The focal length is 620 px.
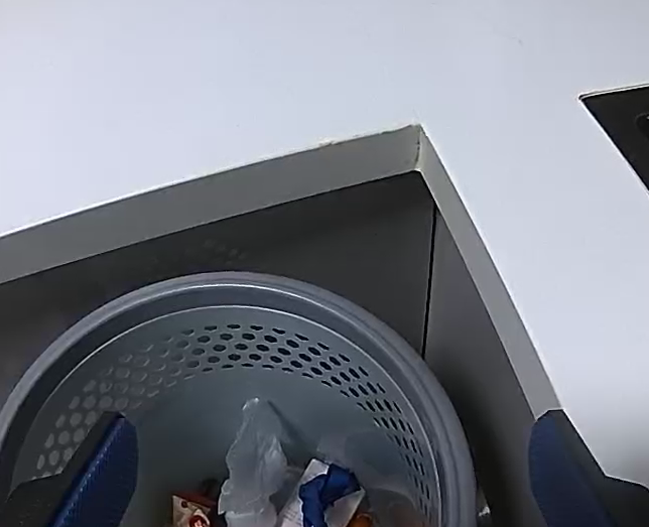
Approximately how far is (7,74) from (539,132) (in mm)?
360

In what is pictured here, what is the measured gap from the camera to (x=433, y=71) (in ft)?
1.121

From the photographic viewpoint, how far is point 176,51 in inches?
14.84

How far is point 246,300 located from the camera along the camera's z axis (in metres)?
0.357

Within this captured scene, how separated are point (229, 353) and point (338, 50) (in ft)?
0.673

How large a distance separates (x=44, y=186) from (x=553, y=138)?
276 millimetres

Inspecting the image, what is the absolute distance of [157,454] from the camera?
45.0cm

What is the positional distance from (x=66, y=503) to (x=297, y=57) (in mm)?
316

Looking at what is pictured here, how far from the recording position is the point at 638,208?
0.893ft

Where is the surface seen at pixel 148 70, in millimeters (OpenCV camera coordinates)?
(-112, -123, 369)

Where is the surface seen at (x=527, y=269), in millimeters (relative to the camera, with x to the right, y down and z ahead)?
(88, 2, 259)

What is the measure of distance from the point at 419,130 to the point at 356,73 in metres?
0.057

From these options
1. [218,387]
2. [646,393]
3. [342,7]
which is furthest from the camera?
[218,387]

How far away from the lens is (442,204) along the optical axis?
31.4 centimetres

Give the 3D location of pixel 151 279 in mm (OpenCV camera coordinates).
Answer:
(-109, 10, 379)

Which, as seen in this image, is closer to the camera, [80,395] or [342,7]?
[80,395]

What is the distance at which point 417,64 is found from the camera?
0.346 metres

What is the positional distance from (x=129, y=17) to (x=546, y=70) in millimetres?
292

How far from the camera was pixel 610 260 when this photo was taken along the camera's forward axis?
0.257 metres

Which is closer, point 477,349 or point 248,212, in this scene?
point 248,212

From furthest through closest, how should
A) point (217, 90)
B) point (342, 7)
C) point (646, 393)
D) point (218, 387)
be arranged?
point (218, 387) → point (342, 7) → point (217, 90) → point (646, 393)

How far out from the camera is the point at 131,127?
0.337m

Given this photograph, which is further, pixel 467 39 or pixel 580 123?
pixel 467 39
